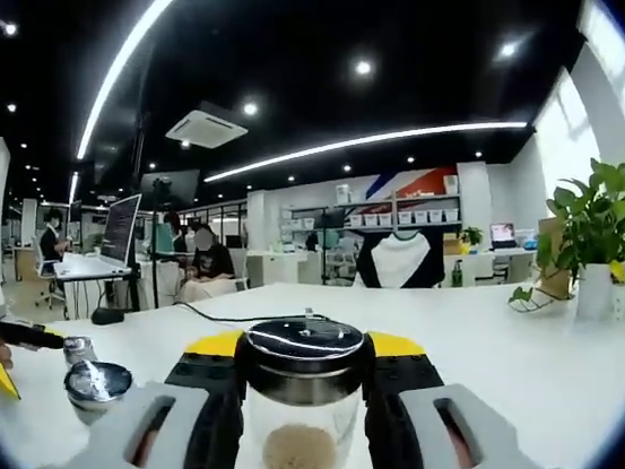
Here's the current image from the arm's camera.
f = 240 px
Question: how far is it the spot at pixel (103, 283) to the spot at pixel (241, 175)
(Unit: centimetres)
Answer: Estimated: 426.3 cm.

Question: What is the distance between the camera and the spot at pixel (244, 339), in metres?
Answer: Estimated at 0.097 m.

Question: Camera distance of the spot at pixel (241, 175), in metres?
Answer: It's about 5.236 m away.

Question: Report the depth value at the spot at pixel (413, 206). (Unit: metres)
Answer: Around 4.617 m.

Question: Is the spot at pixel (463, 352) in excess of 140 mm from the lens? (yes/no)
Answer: yes

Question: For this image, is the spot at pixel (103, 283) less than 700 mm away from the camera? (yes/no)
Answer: no

